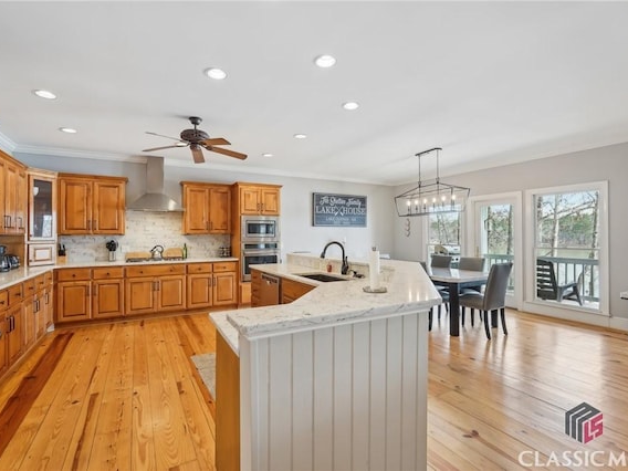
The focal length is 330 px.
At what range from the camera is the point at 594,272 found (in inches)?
189

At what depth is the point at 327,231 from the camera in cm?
707

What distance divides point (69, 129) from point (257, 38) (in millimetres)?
3103

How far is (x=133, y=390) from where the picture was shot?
264 centimetres

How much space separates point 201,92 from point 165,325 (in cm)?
325

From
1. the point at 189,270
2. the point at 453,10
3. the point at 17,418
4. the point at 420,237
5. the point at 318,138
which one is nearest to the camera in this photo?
the point at 453,10

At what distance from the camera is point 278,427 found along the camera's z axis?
3.82 ft

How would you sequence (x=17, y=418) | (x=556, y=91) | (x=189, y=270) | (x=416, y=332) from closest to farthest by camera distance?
(x=416, y=332) < (x=17, y=418) < (x=556, y=91) < (x=189, y=270)

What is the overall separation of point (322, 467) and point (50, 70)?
3202mm

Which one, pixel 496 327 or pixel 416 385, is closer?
pixel 416 385

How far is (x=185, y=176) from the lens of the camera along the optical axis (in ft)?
18.3

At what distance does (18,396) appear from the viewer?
2.52 metres

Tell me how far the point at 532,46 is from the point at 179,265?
4858 millimetres

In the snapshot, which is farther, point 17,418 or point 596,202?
point 596,202

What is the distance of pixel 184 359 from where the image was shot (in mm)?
3320

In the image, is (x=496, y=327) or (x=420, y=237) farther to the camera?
(x=420, y=237)

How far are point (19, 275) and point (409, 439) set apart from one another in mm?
3935

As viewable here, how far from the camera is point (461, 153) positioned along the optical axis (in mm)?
5166

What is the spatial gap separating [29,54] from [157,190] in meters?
3.00

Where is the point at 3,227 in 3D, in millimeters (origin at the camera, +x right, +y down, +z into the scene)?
(-3365, -90, 3412)

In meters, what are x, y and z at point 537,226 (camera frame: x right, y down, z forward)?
(3.57, -0.15, 5.36)

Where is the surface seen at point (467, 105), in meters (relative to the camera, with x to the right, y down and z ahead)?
(1.49, -1.27, 3.26)

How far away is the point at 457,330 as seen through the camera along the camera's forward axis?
409cm
